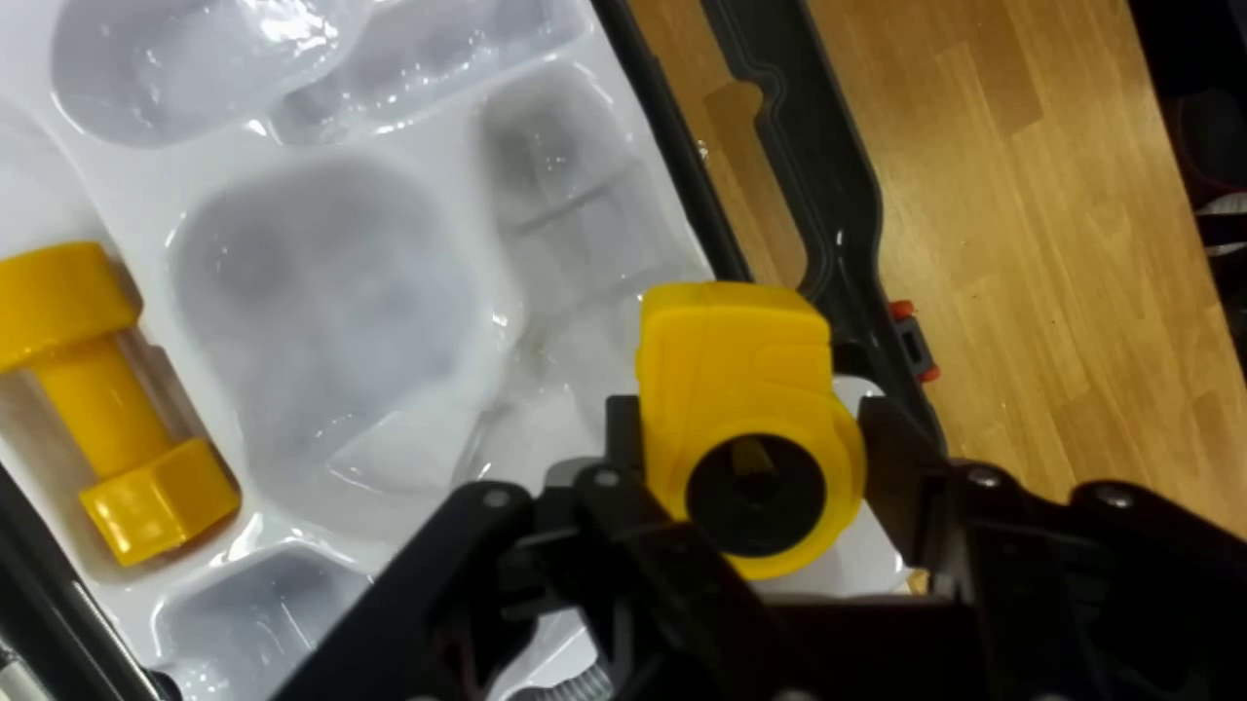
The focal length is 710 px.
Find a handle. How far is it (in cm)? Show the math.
Position in the image: (838, 185)
Edges: (799, 232), (882, 203)
Size in the image = √((882 − 799)² + (232 − 203)²) = 88 px
True size ≈ 2.3 cm
Depth = focal length × true size / size in the image = 710 × 2.3 / 88 = 18.6 cm
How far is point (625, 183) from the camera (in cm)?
18.3
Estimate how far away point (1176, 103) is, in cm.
39.0
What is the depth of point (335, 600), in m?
0.205
